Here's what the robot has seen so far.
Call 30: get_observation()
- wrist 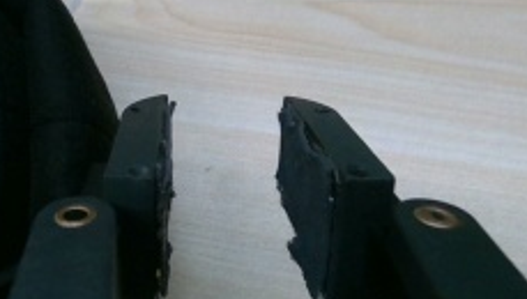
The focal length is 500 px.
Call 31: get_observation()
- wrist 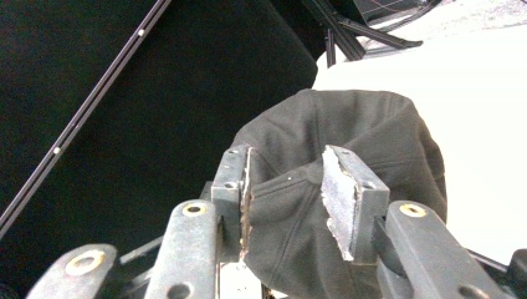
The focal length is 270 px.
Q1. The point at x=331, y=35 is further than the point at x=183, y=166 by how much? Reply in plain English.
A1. It's 25.6 centimetres farther away.

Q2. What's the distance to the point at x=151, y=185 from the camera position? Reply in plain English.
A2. I'd estimate 121.0 centimetres.

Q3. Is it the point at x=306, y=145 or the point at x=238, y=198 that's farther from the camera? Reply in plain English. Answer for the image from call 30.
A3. The point at x=238, y=198 is more distant.

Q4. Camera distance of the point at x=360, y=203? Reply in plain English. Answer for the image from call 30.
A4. Roughly 7.8 centimetres from the viewpoint.

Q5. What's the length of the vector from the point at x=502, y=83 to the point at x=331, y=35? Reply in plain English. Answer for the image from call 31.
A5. I get 126.5 centimetres.

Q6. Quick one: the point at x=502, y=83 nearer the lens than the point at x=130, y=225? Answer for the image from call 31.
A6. Yes.

